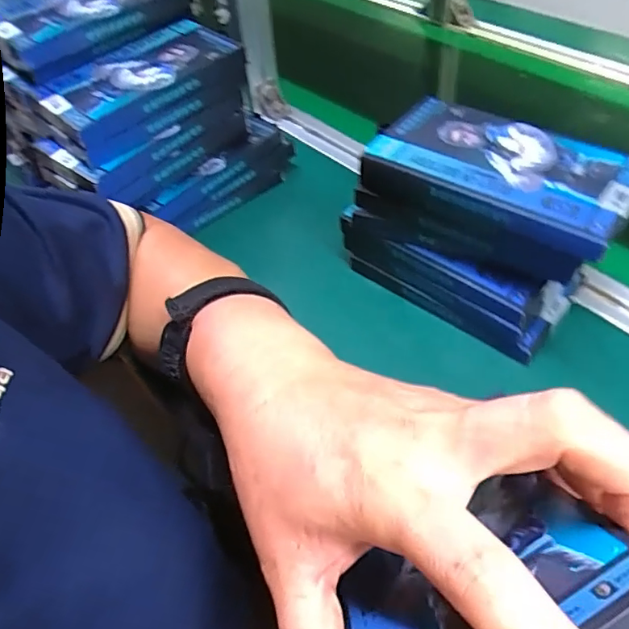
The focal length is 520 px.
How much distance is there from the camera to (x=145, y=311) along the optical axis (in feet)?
1.067

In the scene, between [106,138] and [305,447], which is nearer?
[305,447]

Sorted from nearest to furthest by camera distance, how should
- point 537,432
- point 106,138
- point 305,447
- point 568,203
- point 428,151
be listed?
point 537,432
point 305,447
point 568,203
point 428,151
point 106,138

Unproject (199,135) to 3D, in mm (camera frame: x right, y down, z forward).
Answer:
(-102, -159, 466)

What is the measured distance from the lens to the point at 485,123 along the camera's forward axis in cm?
37.9

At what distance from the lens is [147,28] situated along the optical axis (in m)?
0.464

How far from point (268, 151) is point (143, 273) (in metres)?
0.257

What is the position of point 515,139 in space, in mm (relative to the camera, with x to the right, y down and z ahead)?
(140, -122, 364)

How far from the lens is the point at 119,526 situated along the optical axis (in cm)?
24.5

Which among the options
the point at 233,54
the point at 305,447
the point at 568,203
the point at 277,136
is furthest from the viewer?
the point at 277,136

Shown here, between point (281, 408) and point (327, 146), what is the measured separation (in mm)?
473

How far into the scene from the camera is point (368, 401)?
18.8 centimetres

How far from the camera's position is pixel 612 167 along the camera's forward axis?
0.341m

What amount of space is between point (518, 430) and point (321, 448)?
63 millimetres

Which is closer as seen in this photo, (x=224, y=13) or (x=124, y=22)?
(x=124, y=22)

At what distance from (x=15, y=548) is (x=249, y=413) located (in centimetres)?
11.3

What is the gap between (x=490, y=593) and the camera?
124 millimetres

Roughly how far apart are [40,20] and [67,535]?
1.378ft

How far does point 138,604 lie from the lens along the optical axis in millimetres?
239

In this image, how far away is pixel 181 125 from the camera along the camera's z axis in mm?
449

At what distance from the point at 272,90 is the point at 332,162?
0.137 m

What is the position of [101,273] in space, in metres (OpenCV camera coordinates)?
(-0.123, -0.024, 0.302)

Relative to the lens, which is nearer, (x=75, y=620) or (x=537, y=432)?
(x=537, y=432)
